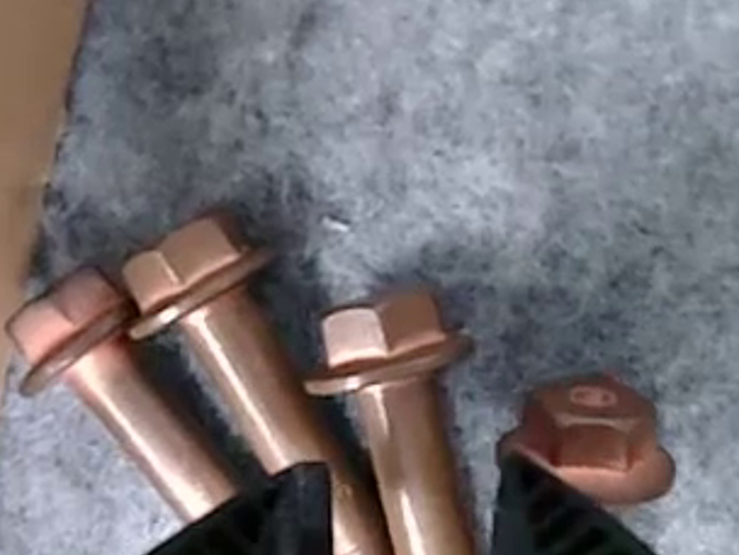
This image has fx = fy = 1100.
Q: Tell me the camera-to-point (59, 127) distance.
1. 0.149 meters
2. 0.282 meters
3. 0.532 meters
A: 1
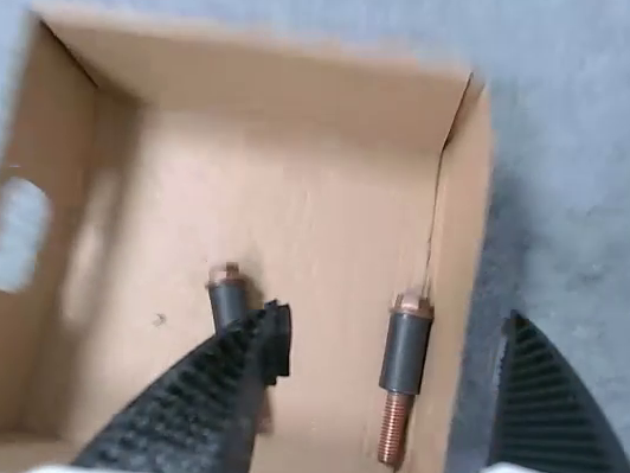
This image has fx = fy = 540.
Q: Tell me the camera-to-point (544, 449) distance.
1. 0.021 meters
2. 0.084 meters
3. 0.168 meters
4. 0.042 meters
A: 2
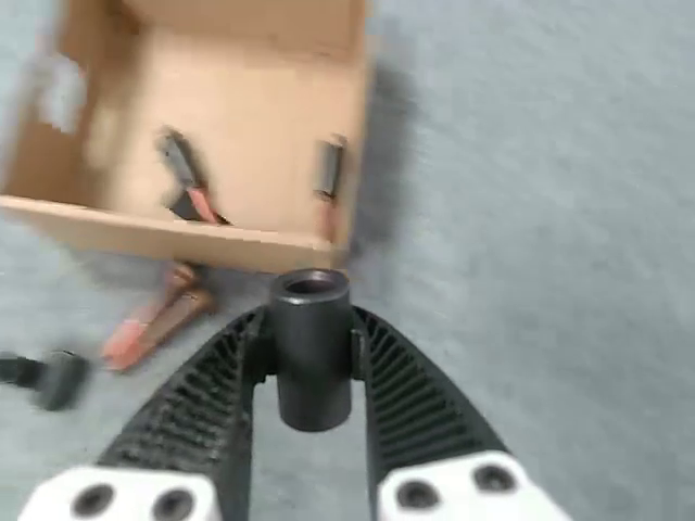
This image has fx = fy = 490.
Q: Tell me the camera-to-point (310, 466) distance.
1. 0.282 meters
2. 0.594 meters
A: 1
